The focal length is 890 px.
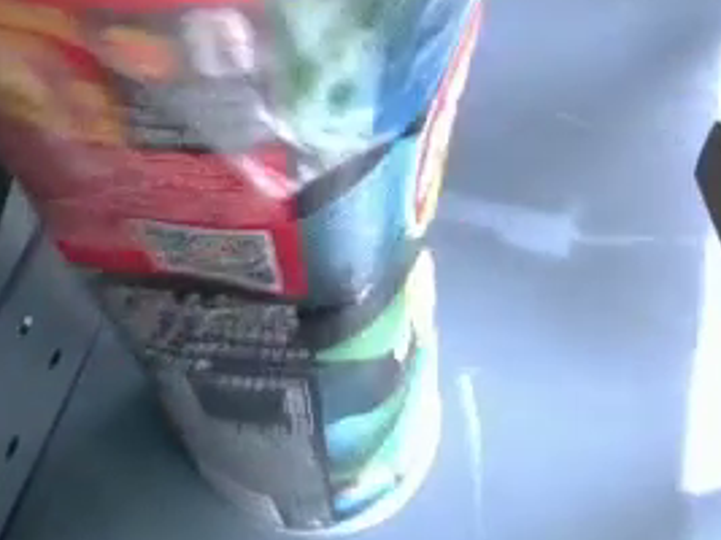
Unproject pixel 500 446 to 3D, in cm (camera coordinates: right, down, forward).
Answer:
(3.6, 4.5, 24.4)

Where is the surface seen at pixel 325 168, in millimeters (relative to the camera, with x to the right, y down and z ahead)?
(-3, -9, 83)

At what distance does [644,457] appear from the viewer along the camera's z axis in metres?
0.246

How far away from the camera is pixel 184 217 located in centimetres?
8.6

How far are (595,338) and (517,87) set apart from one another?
0.092 m

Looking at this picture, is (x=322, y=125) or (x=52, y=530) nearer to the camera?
(x=322, y=125)

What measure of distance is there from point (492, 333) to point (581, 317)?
0.087ft

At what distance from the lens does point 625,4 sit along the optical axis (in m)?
0.323

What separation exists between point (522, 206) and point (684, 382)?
68mm

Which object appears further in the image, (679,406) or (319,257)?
(679,406)

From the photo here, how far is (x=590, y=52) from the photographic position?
31.4 centimetres

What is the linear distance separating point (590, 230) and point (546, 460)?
0.243ft

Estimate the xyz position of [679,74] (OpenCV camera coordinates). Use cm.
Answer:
(10.7, -6.6, 31.0)

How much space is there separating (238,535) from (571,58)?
191mm

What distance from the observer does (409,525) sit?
0.233m

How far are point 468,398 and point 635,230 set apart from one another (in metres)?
0.078

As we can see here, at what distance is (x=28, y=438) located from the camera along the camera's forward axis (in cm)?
22.5

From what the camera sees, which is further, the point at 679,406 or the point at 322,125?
the point at 679,406

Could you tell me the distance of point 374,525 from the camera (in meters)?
0.227

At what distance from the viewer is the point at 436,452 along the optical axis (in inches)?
9.52

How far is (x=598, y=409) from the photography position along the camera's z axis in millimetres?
252
